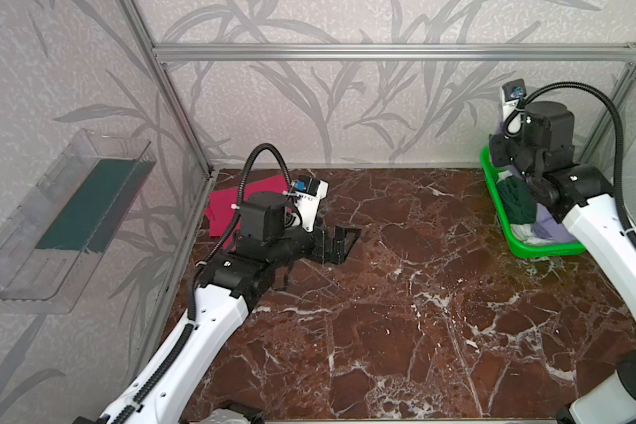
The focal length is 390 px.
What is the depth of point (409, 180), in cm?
121.7
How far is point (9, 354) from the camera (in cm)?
61.2
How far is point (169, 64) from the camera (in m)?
1.00
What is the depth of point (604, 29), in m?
0.95
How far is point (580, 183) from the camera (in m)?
0.54
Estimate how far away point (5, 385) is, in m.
0.61
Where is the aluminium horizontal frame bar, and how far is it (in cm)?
(598, 51), 97.0 cm
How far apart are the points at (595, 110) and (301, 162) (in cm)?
89.3
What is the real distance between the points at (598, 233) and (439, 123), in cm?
73.1
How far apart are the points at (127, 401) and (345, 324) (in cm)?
55.3
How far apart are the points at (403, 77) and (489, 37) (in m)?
0.23
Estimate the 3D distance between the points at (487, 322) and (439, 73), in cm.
64.2
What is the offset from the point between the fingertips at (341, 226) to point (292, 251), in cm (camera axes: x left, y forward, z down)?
6.7, -12.7, 3.2
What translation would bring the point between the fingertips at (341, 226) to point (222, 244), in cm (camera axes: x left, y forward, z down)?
15.9, -18.3, 1.3
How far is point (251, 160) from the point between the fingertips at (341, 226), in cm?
24.8
